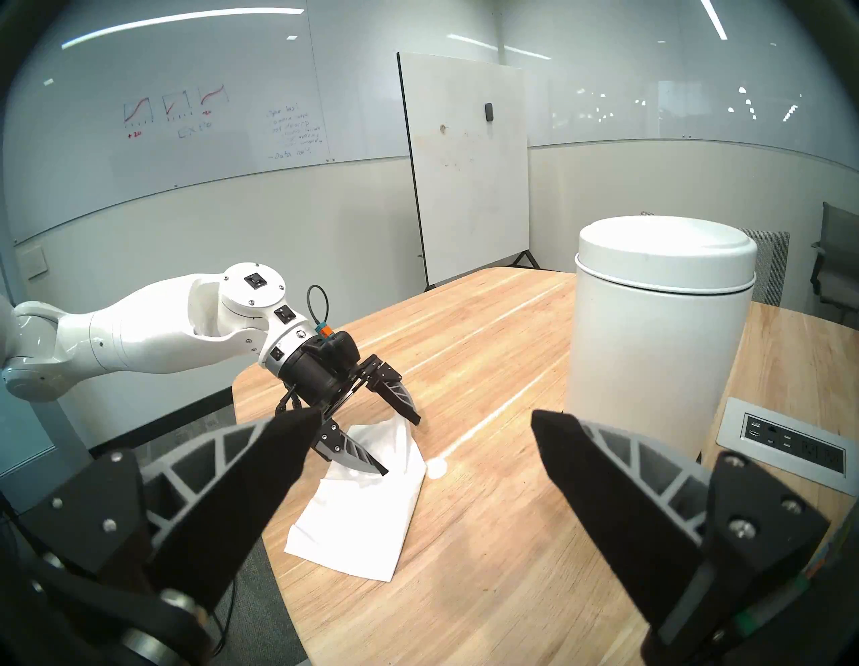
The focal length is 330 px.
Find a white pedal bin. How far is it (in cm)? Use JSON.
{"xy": [651, 325], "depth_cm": 25.4}
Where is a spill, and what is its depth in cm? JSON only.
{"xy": [435, 467], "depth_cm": 40.1}
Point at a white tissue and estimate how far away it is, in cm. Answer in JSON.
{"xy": [358, 526], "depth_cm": 33.6}
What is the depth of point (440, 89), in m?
1.92
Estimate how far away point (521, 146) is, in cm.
256.2
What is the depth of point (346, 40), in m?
1.71
